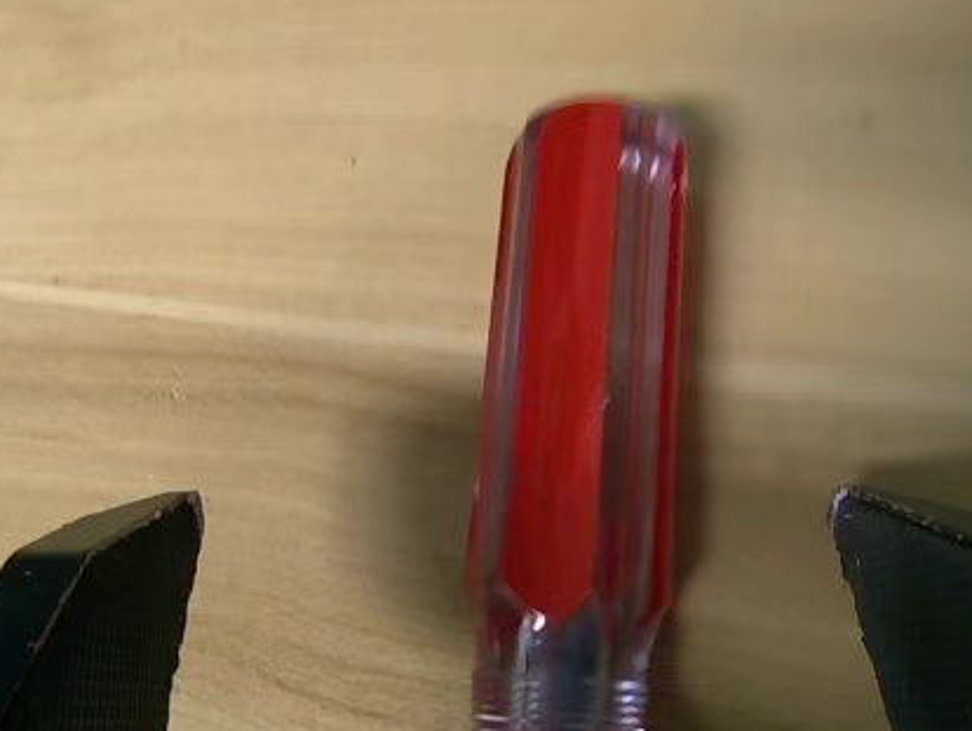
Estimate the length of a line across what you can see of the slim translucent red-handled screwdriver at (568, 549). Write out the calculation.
Physical span ≈ 2.4 cm
Endpoints: (467, 541), (673, 559)
Span in the image = √((673 − 467)² + (559 − 541)²) = 207 px
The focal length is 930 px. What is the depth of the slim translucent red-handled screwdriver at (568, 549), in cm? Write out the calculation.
Distance = focal length × physical span / span in the image = 930 × 2.4 / 207 = 10.8 cm
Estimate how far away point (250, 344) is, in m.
0.145
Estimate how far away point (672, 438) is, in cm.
11.0
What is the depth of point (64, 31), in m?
0.180
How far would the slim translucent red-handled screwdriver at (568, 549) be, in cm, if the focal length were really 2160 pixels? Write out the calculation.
Distance = focal length × physical span / span in the image = 2160 × 2.4 / 207 = 25.0 cm
